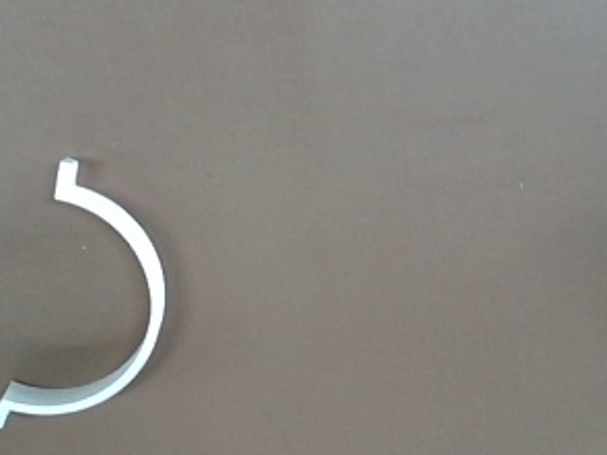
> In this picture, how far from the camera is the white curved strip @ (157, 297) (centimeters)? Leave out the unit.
55.5
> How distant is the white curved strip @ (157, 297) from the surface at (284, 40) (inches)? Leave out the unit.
7.8
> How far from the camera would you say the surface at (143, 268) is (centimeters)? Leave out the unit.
55.8
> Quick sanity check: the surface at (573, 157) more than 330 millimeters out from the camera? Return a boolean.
True
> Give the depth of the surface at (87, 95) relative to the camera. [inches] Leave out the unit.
20.9
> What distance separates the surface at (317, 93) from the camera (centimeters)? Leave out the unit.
54.1
